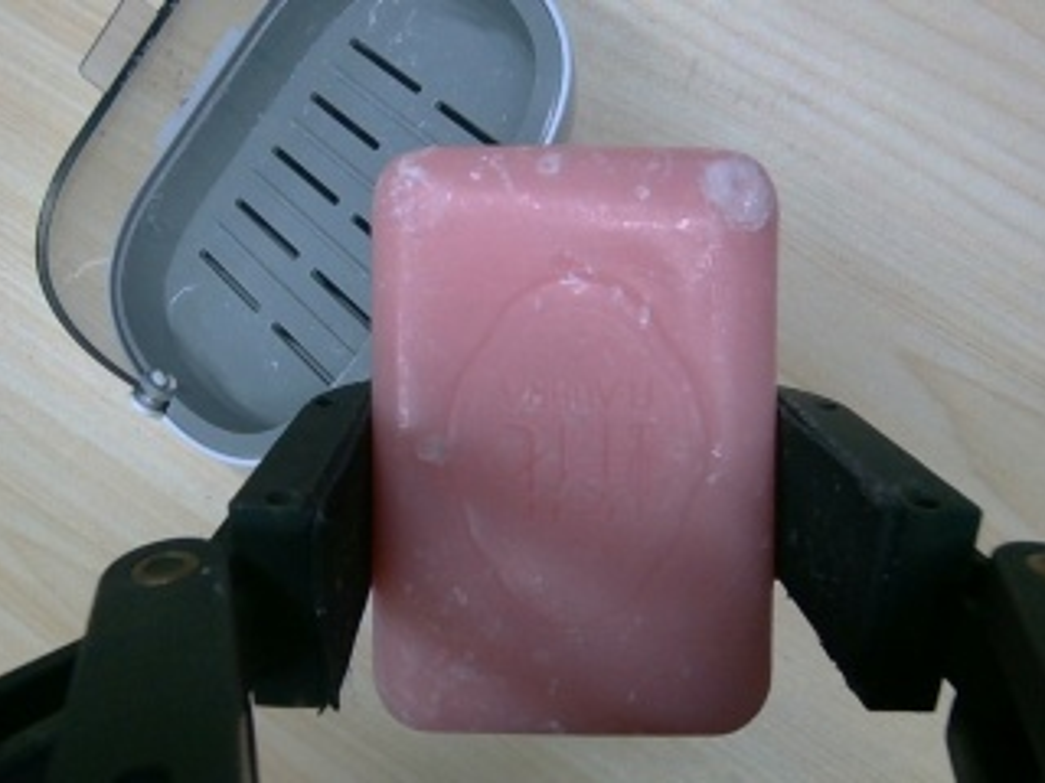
**Check whether the width of the pink soap bar seen at x=573, y=262 is under 67 mm. True or false?**
true

